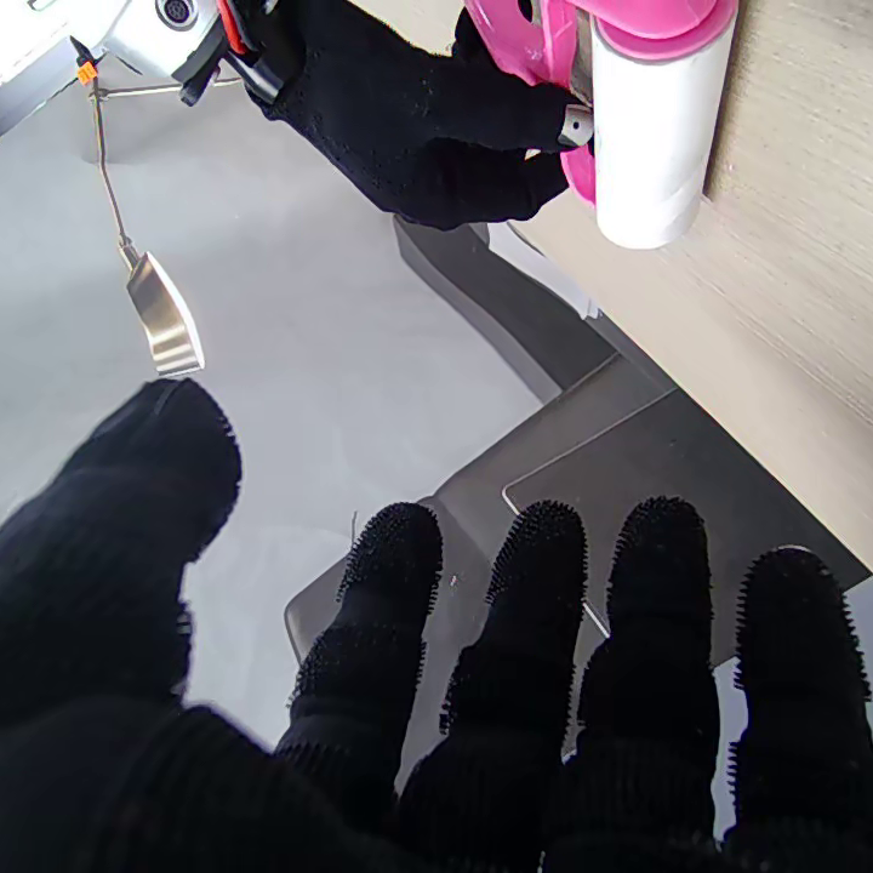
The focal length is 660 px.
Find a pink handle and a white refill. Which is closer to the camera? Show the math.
Pink handle: pixel (531, 50), depth ≈ 26.9 cm
White refill: pixel (655, 95), depth ≈ 21.6 cm
Comparison: 21.6 < 26.9
Answer: white refill
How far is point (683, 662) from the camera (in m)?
0.111
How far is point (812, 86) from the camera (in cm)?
19.7
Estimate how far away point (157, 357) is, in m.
0.794
